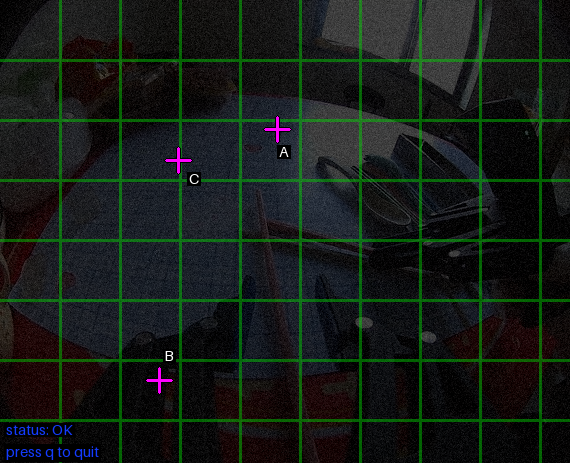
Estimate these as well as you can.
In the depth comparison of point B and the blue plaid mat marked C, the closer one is point B.
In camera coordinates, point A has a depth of 34.7 cm.
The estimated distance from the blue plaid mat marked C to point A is 18.1 cm.
